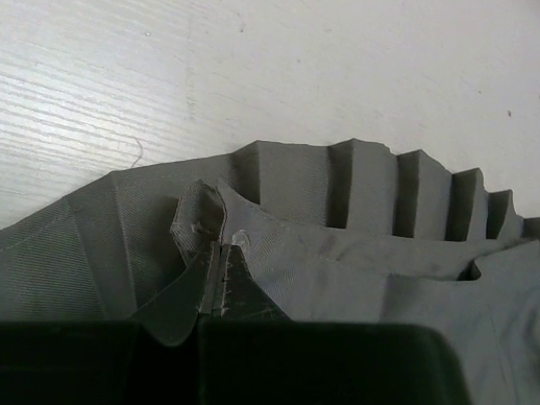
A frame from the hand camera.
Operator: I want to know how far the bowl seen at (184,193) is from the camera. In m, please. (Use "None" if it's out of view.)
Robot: None
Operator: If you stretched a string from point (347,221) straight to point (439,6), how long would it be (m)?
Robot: 0.222
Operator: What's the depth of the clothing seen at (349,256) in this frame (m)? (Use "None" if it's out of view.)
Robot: 0.262
